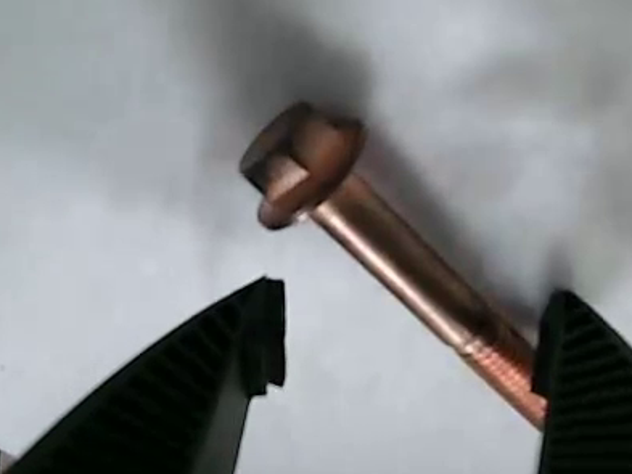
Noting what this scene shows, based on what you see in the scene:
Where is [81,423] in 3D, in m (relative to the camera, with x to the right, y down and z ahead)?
(-0.031, 0.025, 0.099)

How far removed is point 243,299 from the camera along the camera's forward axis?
128 millimetres

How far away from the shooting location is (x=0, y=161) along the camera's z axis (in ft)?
0.53

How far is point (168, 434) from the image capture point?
0.320ft

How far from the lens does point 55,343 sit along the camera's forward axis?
0.20m

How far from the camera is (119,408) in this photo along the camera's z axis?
102mm

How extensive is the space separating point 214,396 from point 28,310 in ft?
0.37

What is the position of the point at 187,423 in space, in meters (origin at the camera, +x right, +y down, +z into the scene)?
(-0.017, 0.025, 0.100)

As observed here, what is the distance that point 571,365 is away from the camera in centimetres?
11.0

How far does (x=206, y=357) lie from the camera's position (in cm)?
11.5

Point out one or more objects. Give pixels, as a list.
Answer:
- bolt [369,246]

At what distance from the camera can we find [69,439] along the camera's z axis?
0.10 meters
